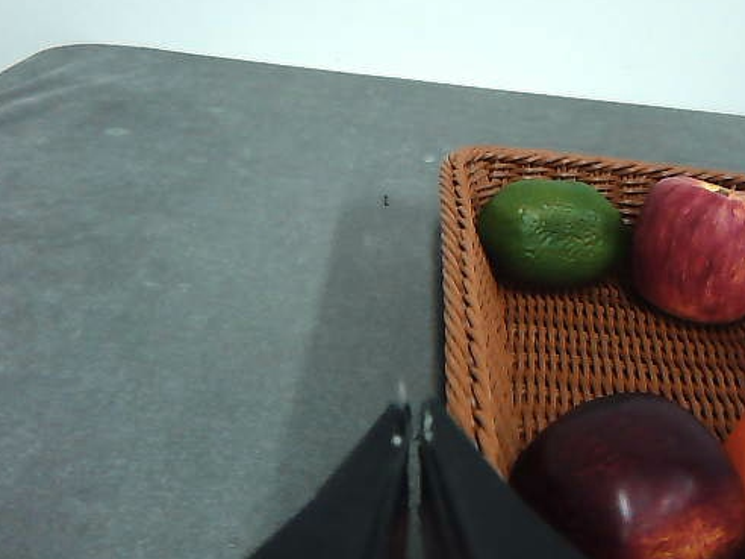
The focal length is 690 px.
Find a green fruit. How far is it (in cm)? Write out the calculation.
Pixel: (550, 234)
Edge pixels: (551, 181), (551, 287)
Span in pixels = 287 - 181 = 106 px
True span ~ 5.6 cm
Depth = focal length * true span / span in pixels = 690 * 5.6 / 106 = 36.5 cm
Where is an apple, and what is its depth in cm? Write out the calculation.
Pixel: (709, 241)
Edge pixels: (690, 318), (721, 187)
Span in pixels = sqrt((721 - 690)**2 + (318 - 187)**2) = 135 px
True span ~ 6.7 cm
Depth = focal length * true span / span in pixels = 690 * 6.7 / 135 = 34.2 cm
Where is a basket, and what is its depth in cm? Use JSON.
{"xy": [530, 355], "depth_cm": 32.6}
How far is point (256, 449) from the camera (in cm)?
27.3
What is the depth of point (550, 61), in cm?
71.4
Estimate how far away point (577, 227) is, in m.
0.35
